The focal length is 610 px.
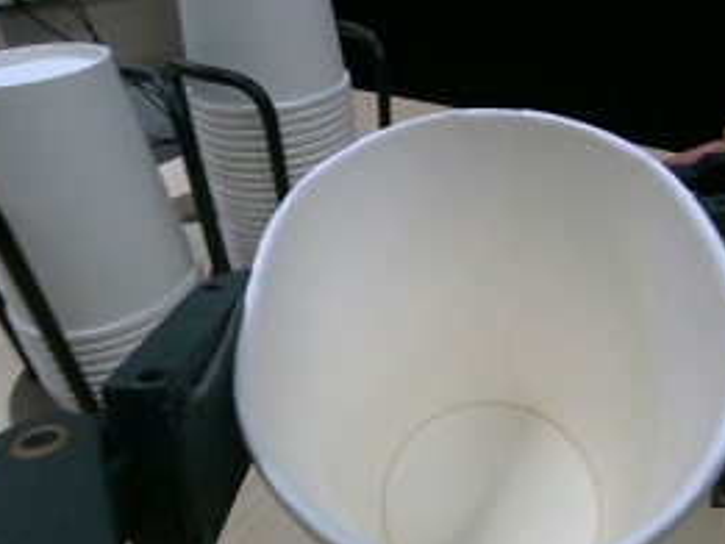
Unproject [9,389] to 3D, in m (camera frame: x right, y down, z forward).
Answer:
(-0.159, 0.054, 0.290)

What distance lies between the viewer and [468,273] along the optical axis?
0.373 feet

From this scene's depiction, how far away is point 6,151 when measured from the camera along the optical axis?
0.20 metres

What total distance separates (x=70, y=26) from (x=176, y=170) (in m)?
1.25

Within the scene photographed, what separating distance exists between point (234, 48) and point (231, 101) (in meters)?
0.02

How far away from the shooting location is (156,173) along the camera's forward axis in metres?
0.24

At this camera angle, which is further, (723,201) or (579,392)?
(723,201)

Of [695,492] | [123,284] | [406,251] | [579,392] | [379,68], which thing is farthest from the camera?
[379,68]

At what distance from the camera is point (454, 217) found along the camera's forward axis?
0.329 ft

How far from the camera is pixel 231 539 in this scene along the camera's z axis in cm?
21.6

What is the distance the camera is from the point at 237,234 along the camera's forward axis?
0.975 feet

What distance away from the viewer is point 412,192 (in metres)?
0.10

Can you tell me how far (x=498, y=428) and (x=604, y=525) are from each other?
4.2cm

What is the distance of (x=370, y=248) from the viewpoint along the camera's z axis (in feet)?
0.33

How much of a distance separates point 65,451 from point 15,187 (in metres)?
0.16

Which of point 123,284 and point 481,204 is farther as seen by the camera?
point 123,284

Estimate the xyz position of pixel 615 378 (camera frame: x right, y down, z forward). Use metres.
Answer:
(0.047, 0.020, 0.109)

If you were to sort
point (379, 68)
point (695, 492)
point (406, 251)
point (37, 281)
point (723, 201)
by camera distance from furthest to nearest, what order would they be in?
1. point (379, 68)
2. point (37, 281)
3. point (723, 201)
4. point (406, 251)
5. point (695, 492)

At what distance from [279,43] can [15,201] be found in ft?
0.37

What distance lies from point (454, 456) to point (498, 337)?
0.125 ft

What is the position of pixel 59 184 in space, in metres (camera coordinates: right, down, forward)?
(-0.097, -0.028, 0.204)

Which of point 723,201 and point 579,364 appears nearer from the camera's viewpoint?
point 579,364

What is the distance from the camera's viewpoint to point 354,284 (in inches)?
3.99
